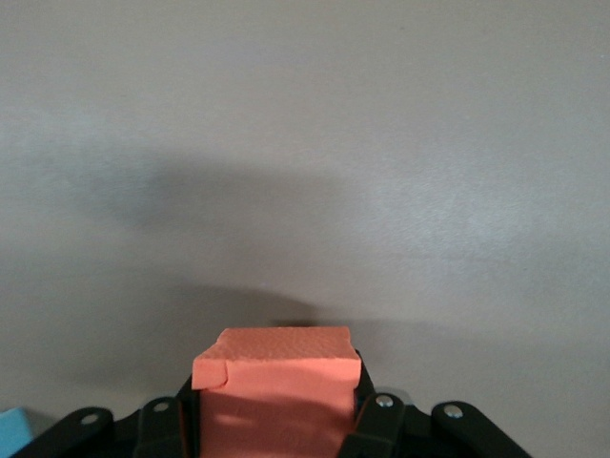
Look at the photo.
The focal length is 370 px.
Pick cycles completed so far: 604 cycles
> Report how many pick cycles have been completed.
604 pick cycles have been completed so far.
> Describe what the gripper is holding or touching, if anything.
The gripper is holding an orange-pink block between its black fingers.
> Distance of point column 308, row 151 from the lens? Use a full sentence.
From the lens, point column 308, row 151 is about 201 mm away.
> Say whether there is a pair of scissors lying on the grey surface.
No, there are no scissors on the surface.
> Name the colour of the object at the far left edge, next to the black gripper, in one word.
Blue
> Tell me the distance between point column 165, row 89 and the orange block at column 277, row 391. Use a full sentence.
The actual distance between point column 165, row 89 and the orange block at column 277, row 391 is close to 166 mm.
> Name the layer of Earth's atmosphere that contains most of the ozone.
Most of the ozone is found in the stratosphere.
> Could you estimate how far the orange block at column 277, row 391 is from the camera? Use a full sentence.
As far as I can tell, the orange block at column 277, row 391 is 121 mm from the camera.
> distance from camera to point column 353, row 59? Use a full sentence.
Along the camera's viewing axis, point column 353, row 59 is 197 mm out.
